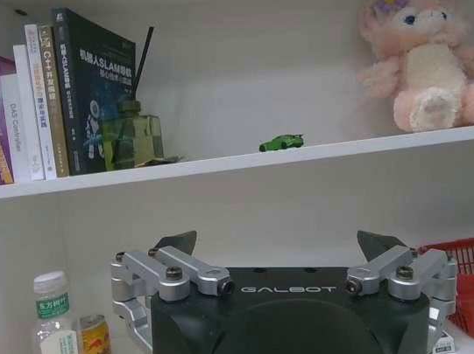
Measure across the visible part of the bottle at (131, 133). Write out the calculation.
True size ≈ 9.8 cm
Endpoints: (102, 138), (160, 129)
Size in pixels = √((160 - 102)² + (138 - 129)²) = 59 px
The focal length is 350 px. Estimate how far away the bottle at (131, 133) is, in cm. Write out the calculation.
Distance from the camera = focal length · true size / size in pixels = 350 · 9.8 / 59 = 58.1 cm
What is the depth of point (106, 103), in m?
0.608
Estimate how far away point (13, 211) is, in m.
0.584
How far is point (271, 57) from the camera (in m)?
0.705
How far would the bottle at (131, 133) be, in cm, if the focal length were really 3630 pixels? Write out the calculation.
Distance from the camera = focal length · true size / size in pixels = 3630 · 9.8 / 59 = 602.9 cm
